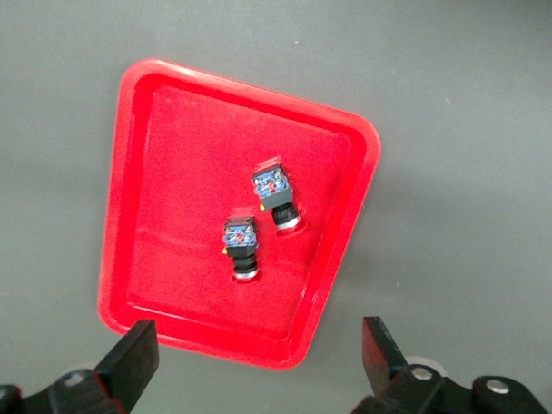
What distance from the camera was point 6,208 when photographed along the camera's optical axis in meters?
0.412

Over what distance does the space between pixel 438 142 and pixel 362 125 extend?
9.4cm

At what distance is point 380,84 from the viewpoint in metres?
0.351

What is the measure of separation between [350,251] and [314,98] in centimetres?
18.0

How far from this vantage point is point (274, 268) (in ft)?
1.397

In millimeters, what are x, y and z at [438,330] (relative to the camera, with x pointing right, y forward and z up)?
(212, 449, -160)

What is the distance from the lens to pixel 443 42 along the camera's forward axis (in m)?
0.335

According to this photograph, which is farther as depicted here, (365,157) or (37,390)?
(37,390)

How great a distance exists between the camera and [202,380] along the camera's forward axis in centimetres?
49.0

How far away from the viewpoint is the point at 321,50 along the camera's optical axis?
1.122 ft

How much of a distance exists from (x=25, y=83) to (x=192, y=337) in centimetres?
33.8

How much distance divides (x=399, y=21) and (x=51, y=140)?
379 millimetres

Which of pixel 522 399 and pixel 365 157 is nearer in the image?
pixel 522 399

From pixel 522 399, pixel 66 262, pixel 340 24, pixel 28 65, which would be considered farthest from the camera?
pixel 66 262

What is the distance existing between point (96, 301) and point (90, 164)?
18.1 centimetres

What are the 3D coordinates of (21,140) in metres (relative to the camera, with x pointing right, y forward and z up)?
(-0.275, 0.383, 0.072)

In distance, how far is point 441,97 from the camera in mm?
353

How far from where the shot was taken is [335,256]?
39.3 centimetres

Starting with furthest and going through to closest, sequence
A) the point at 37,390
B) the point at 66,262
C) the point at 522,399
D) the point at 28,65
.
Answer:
the point at 37,390
the point at 66,262
the point at 28,65
the point at 522,399

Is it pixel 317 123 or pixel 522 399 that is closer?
pixel 522 399

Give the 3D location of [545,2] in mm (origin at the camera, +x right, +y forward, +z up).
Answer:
(250, 321, 190)

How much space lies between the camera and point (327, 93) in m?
0.355

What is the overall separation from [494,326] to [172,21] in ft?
1.697
